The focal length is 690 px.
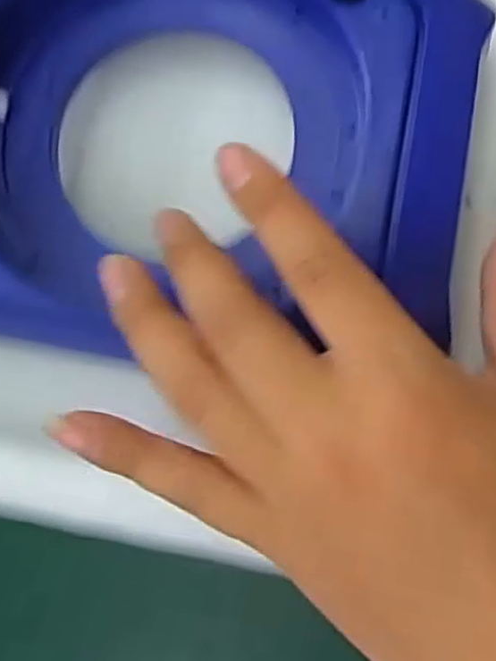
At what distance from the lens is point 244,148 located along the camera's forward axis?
0.198 meters

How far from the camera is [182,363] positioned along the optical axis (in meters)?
0.205

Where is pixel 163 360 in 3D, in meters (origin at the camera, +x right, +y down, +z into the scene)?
(-0.024, 0.007, 0.207)

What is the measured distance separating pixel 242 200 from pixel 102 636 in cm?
20.7

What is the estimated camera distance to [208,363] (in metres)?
0.202

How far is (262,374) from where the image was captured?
195 millimetres

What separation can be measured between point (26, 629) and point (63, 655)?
19 mm

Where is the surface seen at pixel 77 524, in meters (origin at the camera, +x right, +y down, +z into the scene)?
(-0.058, 0.064, 0.261)

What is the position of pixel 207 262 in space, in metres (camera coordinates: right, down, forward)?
(-0.012, -0.022, 0.213)

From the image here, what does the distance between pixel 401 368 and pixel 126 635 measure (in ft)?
0.649

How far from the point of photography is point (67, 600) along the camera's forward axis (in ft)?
1.062

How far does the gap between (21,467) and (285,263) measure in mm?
139

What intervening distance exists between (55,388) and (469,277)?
173 mm

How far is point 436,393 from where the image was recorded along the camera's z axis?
0.589 feet

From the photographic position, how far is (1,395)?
11.51 inches

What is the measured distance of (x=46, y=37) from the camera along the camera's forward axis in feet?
0.883

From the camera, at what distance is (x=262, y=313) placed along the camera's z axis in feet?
0.667
